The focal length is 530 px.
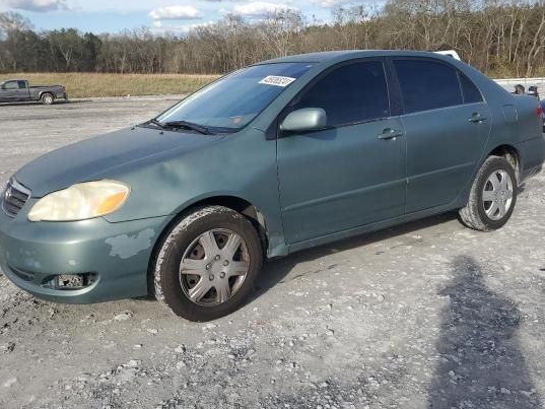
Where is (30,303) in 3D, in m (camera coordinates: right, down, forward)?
(-1.72, 0.71, 3.80)

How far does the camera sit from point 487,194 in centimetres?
502

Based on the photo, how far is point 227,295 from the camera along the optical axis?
354 centimetres

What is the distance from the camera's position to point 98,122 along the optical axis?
18293 millimetres

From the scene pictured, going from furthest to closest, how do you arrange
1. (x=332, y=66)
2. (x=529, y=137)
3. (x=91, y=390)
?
(x=529, y=137), (x=332, y=66), (x=91, y=390)

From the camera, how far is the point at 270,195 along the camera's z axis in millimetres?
3613

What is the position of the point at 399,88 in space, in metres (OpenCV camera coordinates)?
(1.05, -0.96, 4.36)

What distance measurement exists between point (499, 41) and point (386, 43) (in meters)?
11.7

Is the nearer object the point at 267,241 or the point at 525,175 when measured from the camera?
the point at 267,241

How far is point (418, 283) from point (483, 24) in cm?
5751

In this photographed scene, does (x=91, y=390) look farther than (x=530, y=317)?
No

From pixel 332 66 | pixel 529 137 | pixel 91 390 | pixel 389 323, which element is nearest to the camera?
pixel 91 390

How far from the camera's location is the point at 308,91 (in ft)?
12.7

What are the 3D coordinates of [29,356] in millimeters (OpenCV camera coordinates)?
(-1415, 888, 3130)

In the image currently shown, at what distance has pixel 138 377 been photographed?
291 cm

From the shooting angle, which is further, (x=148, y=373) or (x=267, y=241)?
(x=267, y=241)

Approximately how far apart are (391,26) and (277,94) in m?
54.7

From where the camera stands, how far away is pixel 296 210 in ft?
12.3

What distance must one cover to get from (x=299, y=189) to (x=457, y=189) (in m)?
1.80

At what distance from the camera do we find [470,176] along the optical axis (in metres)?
4.83

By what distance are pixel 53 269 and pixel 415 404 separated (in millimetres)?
2121

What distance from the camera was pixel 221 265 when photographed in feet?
11.4

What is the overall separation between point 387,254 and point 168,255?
6.94 feet
